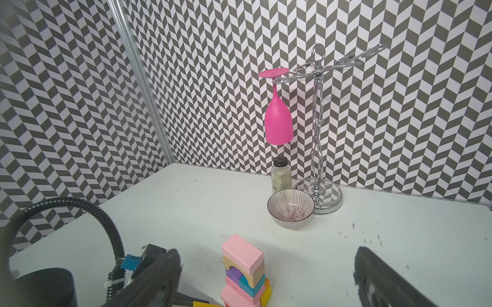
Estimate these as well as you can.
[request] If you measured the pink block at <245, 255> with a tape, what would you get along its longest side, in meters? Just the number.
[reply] 0.062
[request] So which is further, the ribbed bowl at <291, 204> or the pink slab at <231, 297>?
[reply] ribbed bowl
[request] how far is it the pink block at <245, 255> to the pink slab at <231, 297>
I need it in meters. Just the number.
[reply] 0.080
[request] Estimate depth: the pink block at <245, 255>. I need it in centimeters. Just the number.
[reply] 24.5
